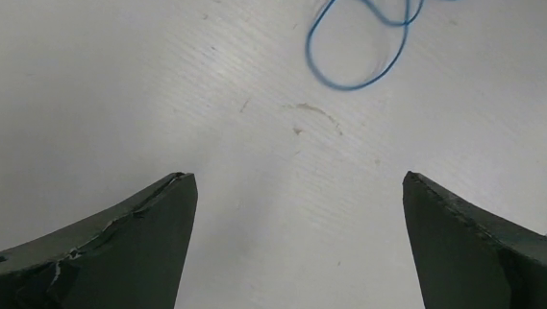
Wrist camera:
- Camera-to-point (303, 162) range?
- Around 264mm.
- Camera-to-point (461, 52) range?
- Around 293mm.
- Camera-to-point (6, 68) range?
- Around 214mm.
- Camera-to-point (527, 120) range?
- Around 314mm.
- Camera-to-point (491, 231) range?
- Around 85mm.
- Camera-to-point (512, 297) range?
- Around 69mm.
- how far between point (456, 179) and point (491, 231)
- Around 230mm.
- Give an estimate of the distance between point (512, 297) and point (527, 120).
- Around 298mm.
